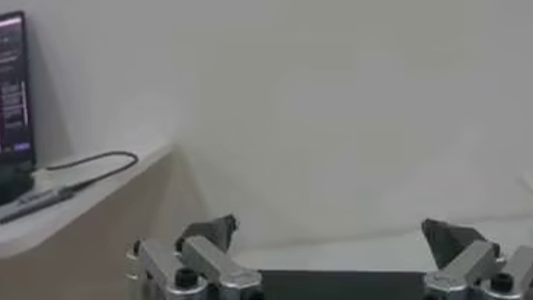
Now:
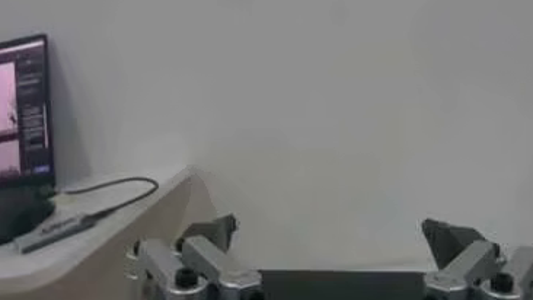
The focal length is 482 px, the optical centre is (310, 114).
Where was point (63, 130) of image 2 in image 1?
[43, 108]
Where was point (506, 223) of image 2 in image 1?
[482, 193]
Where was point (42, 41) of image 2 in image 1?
[20, 18]
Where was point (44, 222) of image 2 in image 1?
[22, 194]
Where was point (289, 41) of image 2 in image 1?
[268, 16]
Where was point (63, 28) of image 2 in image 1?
[41, 5]
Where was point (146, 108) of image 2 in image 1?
[126, 85]
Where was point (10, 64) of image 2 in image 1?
out of view
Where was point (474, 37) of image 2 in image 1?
[451, 10]
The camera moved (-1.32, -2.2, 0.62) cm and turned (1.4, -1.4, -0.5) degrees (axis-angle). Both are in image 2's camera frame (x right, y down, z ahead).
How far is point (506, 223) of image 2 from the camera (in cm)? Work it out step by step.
In image 1: (482, 193)
Lens distortion: small
Corrected for the turn = (482, 193) rotated by (-1.4, 1.4, 0.5) degrees = (495, 207)
Shift in y = 207 - 223 = -16 px
Pixels from centre = 207 - 114 = 93 px
Depth = (focal length * move down - pixels from centre * move ahead) / shift = (482 * (-2.2) - 93 * 0.62) / (-16) = (-1060.4 - 57.66) / (-16) = -1118.06 / (-16) = 69.9 cm
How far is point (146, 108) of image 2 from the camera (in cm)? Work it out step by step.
In image 1: (126, 85)
Lens distortion: small
Corrected for the turn = (126, 85) rotated by (-1.4, 1.4, 0.5) degrees = (140, 95)
Shift in y = 95 - 108 = -13 px
Pixels from centre = 95 - 114 = -19 px
Depth = (focal length * move down - pixels from centre * move ahead) / shift = (482 * (-2.2) - (-19) * 0.62) / (-13) = (-1060.4 - (-11.78)) / (-13) = -1048.62 / (-13) = 80.7 cm
